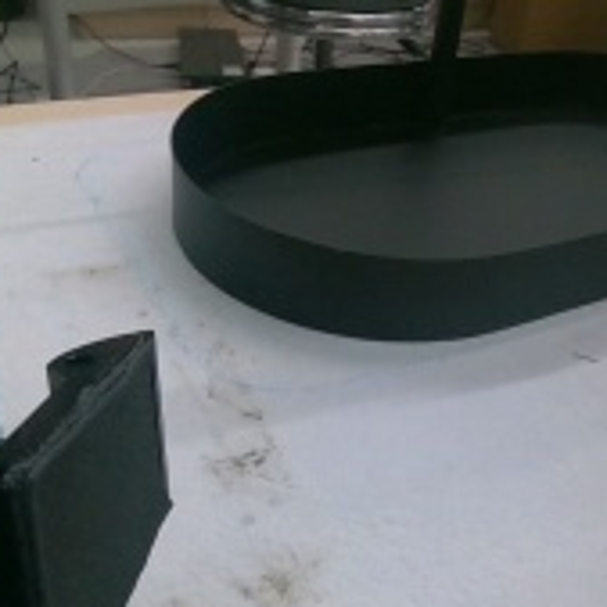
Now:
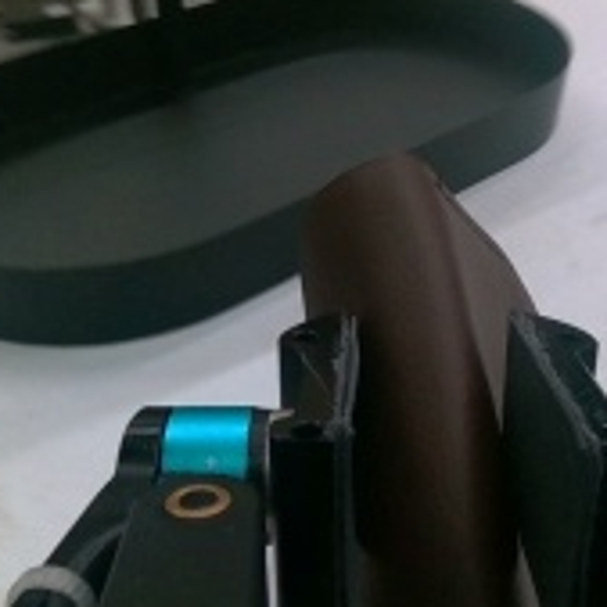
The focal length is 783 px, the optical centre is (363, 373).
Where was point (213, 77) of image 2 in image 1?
[462, 125]
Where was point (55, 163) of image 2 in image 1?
[318, 173]
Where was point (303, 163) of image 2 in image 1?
[552, 214]
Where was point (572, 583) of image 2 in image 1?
on the gripper
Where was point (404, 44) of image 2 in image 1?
out of view
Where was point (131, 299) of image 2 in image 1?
[415, 298]
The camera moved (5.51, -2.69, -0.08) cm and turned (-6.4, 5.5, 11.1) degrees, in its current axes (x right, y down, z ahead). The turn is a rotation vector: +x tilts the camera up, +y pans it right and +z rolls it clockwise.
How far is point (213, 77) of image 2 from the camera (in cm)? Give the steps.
Same point in image 1: (462, 125)
Lens distortion: small
With the camera's turn undone = (462, 125) rotated by (6.4, -5.5, -11.1) degrees = (329, 19)
Shift in x = 329 - 213 = 116 px
Pixels from centre = 329 - 363 = -34 px
Depth = (focal length * move right - pixels from centre * move ahead) / shift = (783 * 5.51 - (-34) * (-0.08)) / 116 = (4314.33 - 2.72) / 116 = 4311.61 / 116 = 37.2 cm
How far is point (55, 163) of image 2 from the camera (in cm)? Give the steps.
Same point in image 1: (318, 173)
Lens distortion: small
With the camera's turn undone = (318, 173) rotated by (6.4, -5.5, -11.1) degrees = (191, 95)
Shift in x = 191 - 55 = 136 px
Pixels from centre = 191 - 363 = -172 px
Depth = (focal length * move right - pixels from centre * move ahead) / shift = (783 * 5.51 - (-172) * (-0.08)) / 136 = (4314.33 - 13.76) / 136 = 4300.57 / 136 = 31.6 cm
